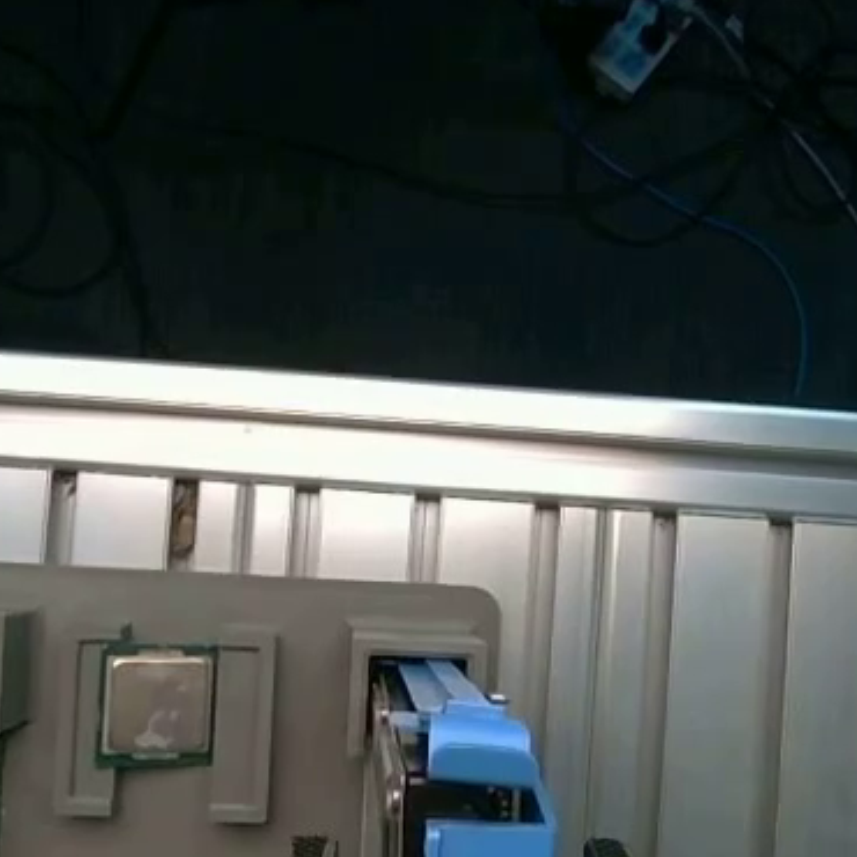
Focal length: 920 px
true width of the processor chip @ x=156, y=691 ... 0.033 meters
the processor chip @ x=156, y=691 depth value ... 0.281 meters
